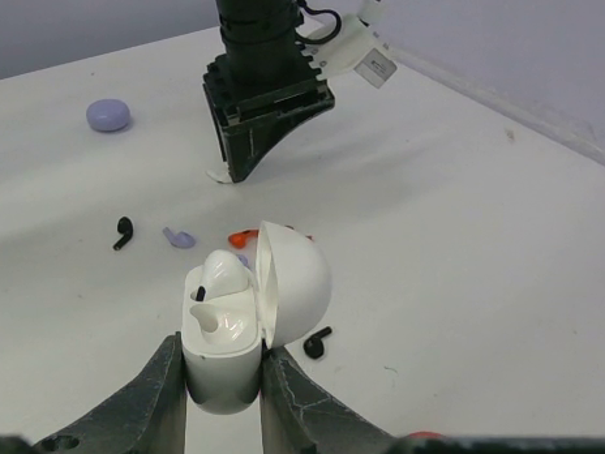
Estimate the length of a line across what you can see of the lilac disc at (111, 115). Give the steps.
Physical span ≈ 4.7 cm
Edge pixels: (86, 115), (129, 115)
Span in pixels = 129 − 86 = 43 px
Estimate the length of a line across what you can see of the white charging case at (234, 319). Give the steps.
Physical span ≈ 4.6 cm
Edge pixels: (186, 378), (304, 237)
Span in pixels = √((304 − 186)² + (378 − 237)²) = 184 px
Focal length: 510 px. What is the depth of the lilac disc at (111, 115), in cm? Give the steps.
Depth = focal length × physical span / span in pixels = 510 × 4.7 / 43 = 55.7 cm
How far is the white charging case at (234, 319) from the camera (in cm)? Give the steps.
Depth = focal length × physical span / span in pixels = 510 × 4.6 / 184 = 12.8 cm
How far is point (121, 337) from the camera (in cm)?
38.1
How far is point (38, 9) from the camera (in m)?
0.672
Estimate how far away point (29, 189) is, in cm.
49.9
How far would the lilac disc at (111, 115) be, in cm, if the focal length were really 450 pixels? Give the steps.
Depth = focal length × physical span / span in pixels = 450 × 4.7 / 43 = 49.2 cm
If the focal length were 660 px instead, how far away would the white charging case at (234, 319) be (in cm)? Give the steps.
Depth = focal length × physical span / span in pixels = 660 × 4.6 / 184 = 16.5 cm
